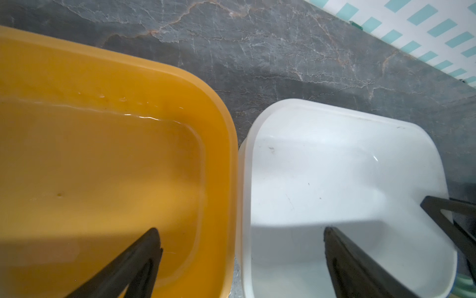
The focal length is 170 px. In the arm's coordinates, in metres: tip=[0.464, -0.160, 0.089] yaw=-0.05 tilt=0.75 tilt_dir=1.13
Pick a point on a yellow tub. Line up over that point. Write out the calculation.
Yellow tub: at (118, 133)
Spot straight below the gripper: (233, 232)
Error right in the picture ~ -0.089 m
Error up in the picture ~ 0.069 m
Picture right, in the arm's axes = (cos(yaw), sin(yaw)) = (cos(-0.05), sin(-0.05)) = (0.999, -0.050)
Picture up, in the arm's axes = (-sin(yaw), cos(yaw)) = (0.050, 0.999)
Move = error right * picture right + error up * picture up = -0.089 * (0.999, -0.050) + 0.069 * (0.050, 0.999) = (-0.085, 0.073) m
New position = tip + move = (0.464, -0.160) + (-0.085, 0.073) = (0.379, -0.087) m
Distance to move = sqrt((-0.085)**2 + 0.073**2) = 0.112 m
Already lined up (within 0.02 m)? 0.112 >= 0.02, so no
